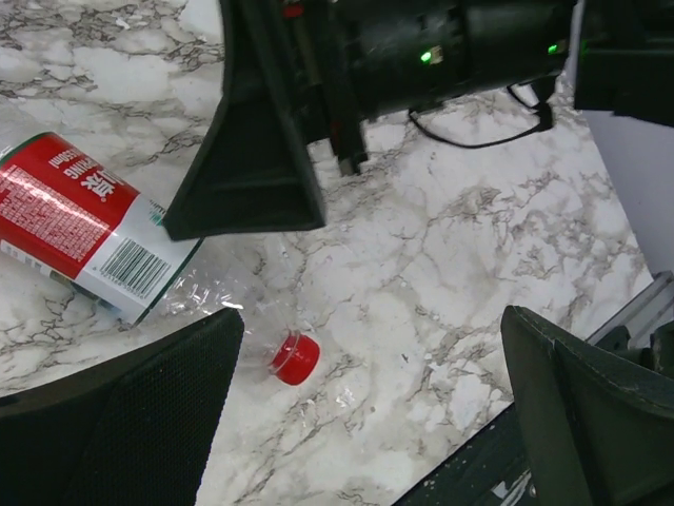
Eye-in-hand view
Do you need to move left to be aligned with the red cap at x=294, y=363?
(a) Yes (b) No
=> a
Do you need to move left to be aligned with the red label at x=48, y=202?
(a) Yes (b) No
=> a
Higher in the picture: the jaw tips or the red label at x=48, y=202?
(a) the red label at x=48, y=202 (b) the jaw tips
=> a
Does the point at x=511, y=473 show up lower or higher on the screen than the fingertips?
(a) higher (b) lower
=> b
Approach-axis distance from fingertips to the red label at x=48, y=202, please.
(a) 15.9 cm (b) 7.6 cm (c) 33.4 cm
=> b
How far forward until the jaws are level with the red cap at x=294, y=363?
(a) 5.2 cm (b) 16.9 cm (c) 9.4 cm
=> a
